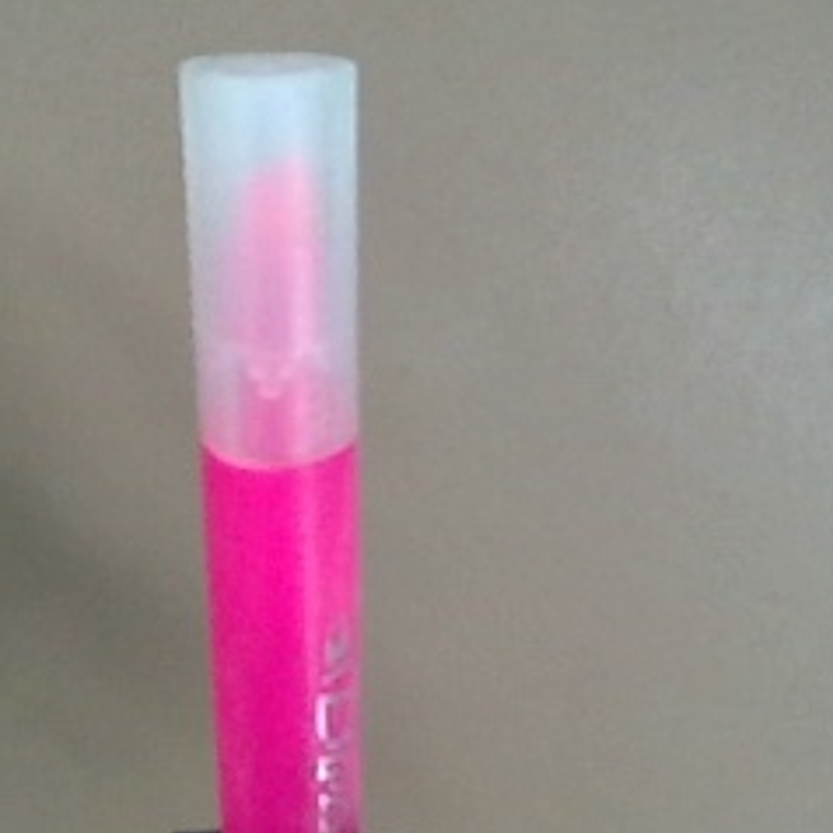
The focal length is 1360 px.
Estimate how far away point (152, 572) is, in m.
0.346
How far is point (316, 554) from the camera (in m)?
0.133
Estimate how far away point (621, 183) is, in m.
0.346
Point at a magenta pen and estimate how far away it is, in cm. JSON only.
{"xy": [267, 124], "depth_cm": 11.8}
